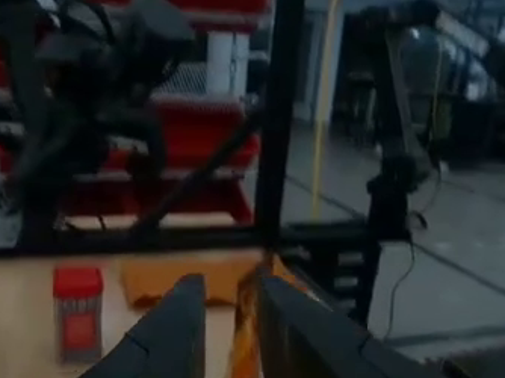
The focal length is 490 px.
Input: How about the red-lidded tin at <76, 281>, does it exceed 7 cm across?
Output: No
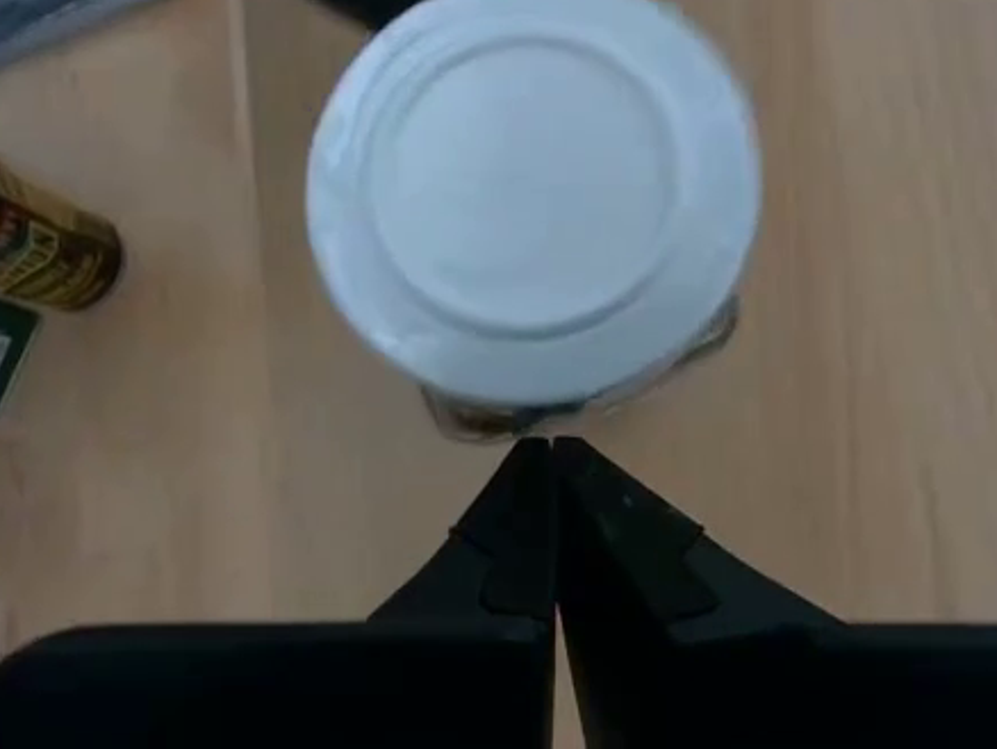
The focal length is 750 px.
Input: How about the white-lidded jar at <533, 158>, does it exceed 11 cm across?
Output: No
